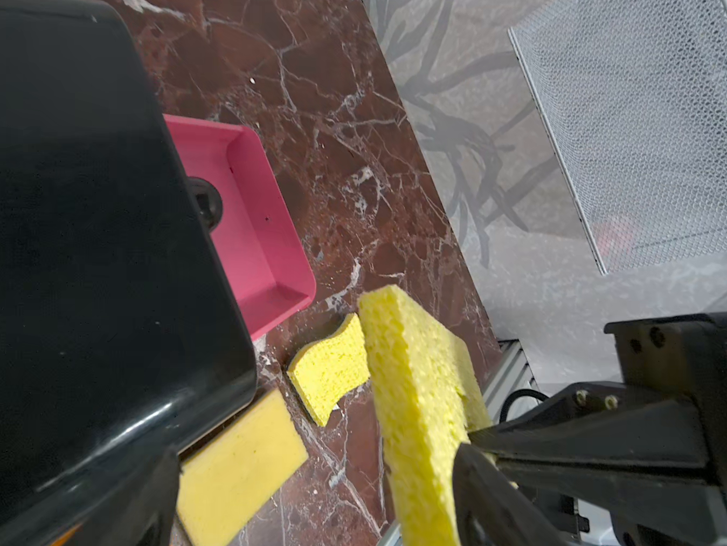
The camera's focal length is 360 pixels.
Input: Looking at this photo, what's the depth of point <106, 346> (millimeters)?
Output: 116 millimeters
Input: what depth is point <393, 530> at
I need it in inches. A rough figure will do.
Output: 17 inches
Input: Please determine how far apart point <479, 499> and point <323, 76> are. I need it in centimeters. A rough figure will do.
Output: 55 centimeters
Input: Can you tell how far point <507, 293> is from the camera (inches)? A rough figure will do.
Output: 30 inches
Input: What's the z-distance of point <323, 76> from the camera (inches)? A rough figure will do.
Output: 21 inches
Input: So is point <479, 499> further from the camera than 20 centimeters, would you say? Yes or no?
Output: no
